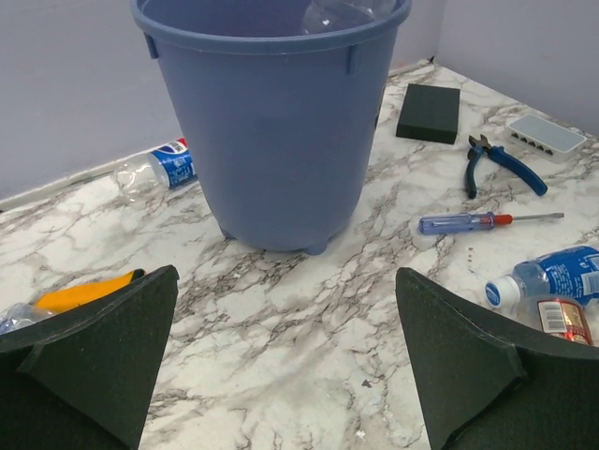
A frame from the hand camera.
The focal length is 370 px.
The blue bin located at column 277, row 107, compared to the yellow tool handle located at column 63, row 300, appears on the right side in the image.
Vertical direction in the photo, the yellow tool handle located at column 63, row 300 to the blue bin located at column 277, row 107: up.
